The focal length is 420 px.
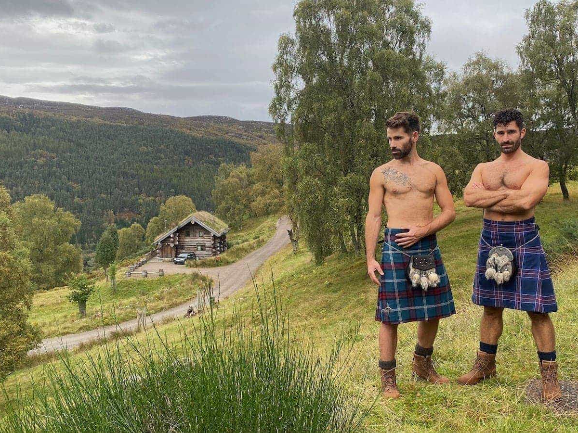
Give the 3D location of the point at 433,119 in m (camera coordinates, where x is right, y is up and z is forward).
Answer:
(7.14, 4.78, 20.10)

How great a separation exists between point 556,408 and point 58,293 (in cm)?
3721

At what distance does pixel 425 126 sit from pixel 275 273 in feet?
42.1

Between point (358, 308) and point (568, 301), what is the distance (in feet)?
24.4

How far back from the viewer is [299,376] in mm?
2442

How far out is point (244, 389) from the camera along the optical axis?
2239 millimetres

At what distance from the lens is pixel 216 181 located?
67038 millimetres

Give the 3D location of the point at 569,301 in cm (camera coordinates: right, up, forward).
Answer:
(372, -113, 532)

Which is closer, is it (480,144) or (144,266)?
(480,144)

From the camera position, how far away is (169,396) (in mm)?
2286

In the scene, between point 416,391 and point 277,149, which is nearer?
point 416,391

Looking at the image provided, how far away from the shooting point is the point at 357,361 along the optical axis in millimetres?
5154

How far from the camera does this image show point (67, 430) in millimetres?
2119

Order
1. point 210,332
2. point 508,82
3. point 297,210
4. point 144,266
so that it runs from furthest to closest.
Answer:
1. point 144,266
2. point 508,82
3. point 297,210
4. point 210,332

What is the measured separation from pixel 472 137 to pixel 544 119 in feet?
12.6

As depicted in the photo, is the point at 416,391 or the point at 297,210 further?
the point at 297,210

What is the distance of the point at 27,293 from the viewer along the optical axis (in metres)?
15.5

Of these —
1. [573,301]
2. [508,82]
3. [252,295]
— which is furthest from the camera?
[508,82]

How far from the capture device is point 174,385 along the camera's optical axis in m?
2.31

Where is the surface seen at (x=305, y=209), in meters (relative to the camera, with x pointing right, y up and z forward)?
(0.59, 0.27, 14.73)

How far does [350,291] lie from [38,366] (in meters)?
11.9

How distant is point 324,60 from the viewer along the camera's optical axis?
1561cm

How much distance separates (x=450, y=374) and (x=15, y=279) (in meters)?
15.3
